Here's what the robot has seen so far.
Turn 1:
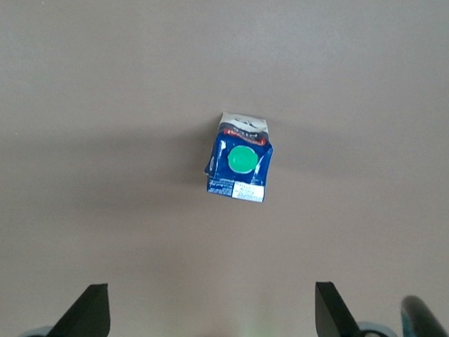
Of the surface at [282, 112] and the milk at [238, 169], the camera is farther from the surface at [282, 112].
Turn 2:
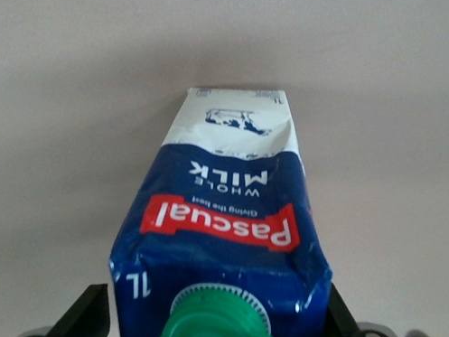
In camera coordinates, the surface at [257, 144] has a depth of 7.3 inches.
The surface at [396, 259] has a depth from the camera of 13.2 inches.
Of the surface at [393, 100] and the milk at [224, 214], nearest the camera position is the milk at [224, 214].
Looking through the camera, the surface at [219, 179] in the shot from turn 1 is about 16.6 inches away.
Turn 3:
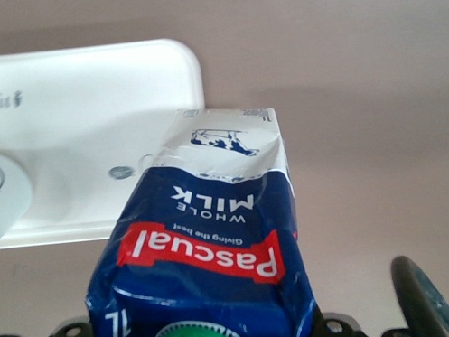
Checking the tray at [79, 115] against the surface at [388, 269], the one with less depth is the tray at [79, 115].
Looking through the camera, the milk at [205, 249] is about 4.6 inches away.
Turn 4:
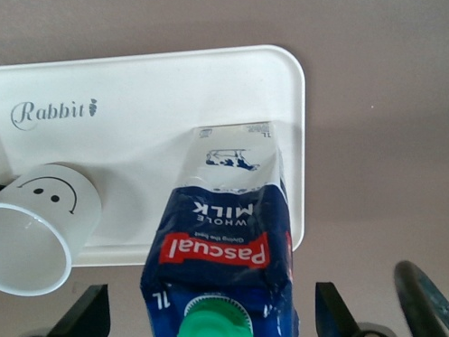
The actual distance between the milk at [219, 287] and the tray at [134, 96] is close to 8.5 inches.
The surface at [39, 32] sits 11.9 inches from the camera.
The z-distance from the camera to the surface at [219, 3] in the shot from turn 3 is 13.2 inches.
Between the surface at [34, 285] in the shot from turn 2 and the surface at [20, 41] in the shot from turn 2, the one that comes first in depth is the surface at [20, 41] in the shot from turn 2.
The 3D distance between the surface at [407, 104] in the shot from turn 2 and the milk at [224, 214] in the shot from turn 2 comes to 8.4 inches.
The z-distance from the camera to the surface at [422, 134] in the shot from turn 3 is 15.3 inches.
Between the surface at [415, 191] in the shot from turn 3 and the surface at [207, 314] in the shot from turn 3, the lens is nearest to the surface at [207, 314] in the shot from turn 3.
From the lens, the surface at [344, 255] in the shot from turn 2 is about 13.2 inches away.
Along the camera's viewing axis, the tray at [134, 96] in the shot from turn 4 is 12.5 inches out.
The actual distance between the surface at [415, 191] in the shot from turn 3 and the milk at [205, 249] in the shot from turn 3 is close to 15.2 inches.
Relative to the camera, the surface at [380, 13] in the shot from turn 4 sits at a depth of 10.9 inches.
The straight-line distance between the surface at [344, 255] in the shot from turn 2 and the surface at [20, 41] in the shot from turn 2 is 12.9 inches.
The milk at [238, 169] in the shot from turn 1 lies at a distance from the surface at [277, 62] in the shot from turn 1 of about 9.8 inches.
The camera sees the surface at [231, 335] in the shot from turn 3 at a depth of 3.9 inches.
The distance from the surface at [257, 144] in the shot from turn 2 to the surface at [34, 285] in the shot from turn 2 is 11.8 inches.
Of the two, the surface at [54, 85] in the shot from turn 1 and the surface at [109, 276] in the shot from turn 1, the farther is the surface at [109, 276] in the shot from turn 1.
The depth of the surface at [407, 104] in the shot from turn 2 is 10.6 inches.
